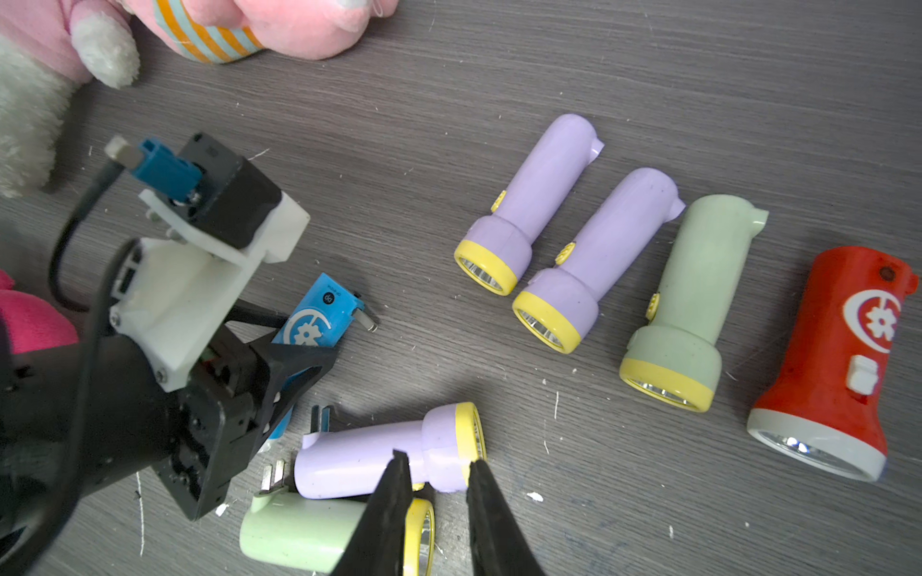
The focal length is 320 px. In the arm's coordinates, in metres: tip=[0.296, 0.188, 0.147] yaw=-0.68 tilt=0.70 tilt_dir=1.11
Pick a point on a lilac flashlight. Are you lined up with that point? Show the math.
Lilac flashlight: at (555, 306)
Where the gripper would land if lowered straight down: (475, 421)
Offset right in the picture ≈ 0.048 m
Offset up in the picture ≈ 0.061 m
Picture right, in the arm's axes = (cos(yaw), sin(yaw)) = (cos(-0.68), sin(-0.68)) = (0.778, -0.629)
Picture up, in the arm's axes = (-sin(yaw), cos(yaw)) = (0.629, 0.778)
Move = offset right × picture right + offset up × picture up = 0.048 × (0.778, -0.629) + 0.061 × (0.629, 0.778) = (0.076, 0.017) m
Goal = tip + move = (0.296, 0.188) + (0.076, 0.017) = (0.372, 0.205) m
Length of the move = √(0.076² + 0.017²) = 0.078 m
Lined up (within 0.02 m)? 0.078 ≥ 0.02, so no
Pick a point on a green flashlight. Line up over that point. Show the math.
Green flashlight: at (670, 365)
Where the gripper would land if lowered straight down: (475, 421)
Offset right in the picture ≈ 0.106 m
Offset up in the picture ≈ 0.030 m
Picture right, in the arm's axes = (cos(yaw), sin(yaw)) = (cos(-0.68), sin(-0.68)) = (0.778, -0.629)
Picture up, in the arm's axes = (-sin(yaw), cos(yaw)) = (0.629, 0.778)
Move = offset right × picture right + offset up × picture up = 0.106 × (0.778, -0.629) + 0.030 × (0.629, 0.778) = (0.101, -0.043) m
Goal = tip + move = (0.296, 0.188) + (0.101, -0.043) = (0.397, 0.145) m
Length of the move = √(0.101² + (-0.043)²) = 0.110 m
Lined up before moving (within 0.02 m)? 0.110 ≥ 0.02, so no
